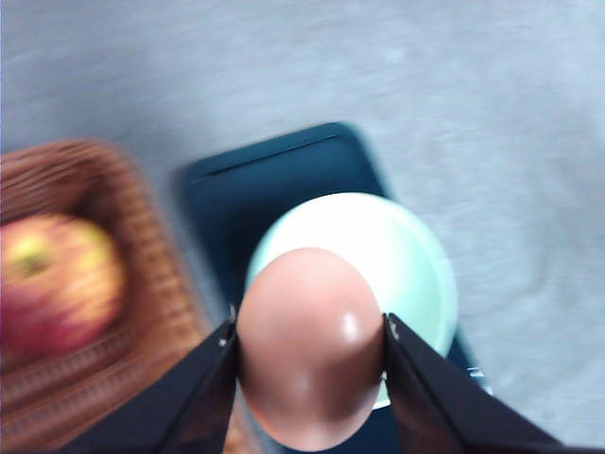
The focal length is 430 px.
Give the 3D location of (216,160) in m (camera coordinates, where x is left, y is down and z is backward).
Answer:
(0.076, -0.051, -0.332)

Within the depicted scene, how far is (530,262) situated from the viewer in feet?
1.32

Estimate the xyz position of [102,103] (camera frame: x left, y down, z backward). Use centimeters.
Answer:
(15.9, -9.2, -32.3)

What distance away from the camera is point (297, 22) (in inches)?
15.80

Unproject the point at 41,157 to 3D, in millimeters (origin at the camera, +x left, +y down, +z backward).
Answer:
(150, -38, -237)

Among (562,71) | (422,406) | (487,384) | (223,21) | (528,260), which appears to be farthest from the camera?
(562,71)

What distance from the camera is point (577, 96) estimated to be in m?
0.49

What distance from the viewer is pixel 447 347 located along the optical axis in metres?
0.35

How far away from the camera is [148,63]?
344mm

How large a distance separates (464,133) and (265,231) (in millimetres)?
228

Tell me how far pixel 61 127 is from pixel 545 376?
17.11 inches

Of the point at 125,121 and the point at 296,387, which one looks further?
the point at 125,121

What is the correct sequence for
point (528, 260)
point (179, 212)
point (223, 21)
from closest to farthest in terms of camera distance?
point (179, 212) < point (223, 21) < point (528, 260)

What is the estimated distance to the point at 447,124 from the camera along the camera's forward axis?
1.380 feet

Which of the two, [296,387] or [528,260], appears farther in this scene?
[528,260]

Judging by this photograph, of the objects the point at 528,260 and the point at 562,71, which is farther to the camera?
the point at 562,71

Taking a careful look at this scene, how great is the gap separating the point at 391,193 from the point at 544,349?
192mm

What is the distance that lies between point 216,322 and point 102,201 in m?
0.11

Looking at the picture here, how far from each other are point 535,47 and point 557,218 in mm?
206

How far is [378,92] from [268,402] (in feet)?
1.15

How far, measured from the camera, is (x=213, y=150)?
13.34 inches

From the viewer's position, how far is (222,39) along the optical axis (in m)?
0.37

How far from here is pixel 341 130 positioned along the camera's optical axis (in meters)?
0.37
